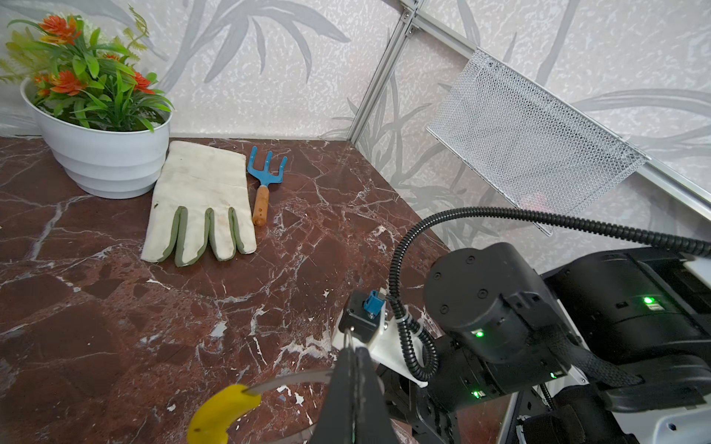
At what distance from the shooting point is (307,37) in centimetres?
56.9

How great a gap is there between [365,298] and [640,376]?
0.622 feet

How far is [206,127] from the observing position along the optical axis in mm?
553

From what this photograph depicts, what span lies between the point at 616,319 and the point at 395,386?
174 mm

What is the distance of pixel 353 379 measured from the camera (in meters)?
0.08

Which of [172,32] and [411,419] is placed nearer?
[411,419]

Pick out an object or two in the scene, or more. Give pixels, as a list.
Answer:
- keyring (288,380)

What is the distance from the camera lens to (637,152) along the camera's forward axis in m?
0.44

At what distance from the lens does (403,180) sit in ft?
2.66

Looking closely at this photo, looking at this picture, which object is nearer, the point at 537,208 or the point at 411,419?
the point at 411,419

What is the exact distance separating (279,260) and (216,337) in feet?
0.45

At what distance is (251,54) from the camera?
1.693 feet

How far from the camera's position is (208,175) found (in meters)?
0.45

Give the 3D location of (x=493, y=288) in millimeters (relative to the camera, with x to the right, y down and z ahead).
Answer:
(89, 40, 158)

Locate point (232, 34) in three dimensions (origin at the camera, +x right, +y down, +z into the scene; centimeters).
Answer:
(-23.1, -33.0, 47.2)

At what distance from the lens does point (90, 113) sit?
26.9 centimetres

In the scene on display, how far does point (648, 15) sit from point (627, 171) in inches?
9.89

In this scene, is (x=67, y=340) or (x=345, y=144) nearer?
(x=67, y=340)
